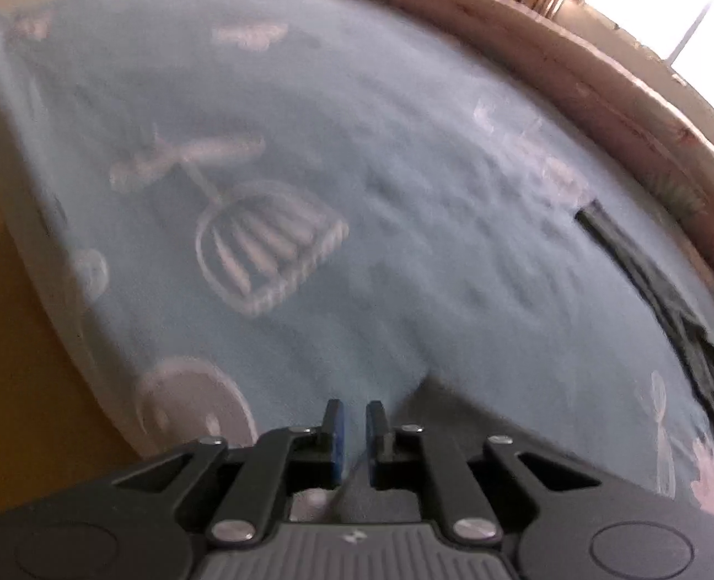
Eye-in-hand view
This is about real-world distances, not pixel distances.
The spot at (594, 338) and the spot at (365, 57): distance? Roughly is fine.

463 mm.

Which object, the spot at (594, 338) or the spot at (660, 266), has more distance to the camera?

The spot at (660, 266).

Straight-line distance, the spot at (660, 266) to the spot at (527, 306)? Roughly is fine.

389 mm.

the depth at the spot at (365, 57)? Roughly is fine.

515 mm.

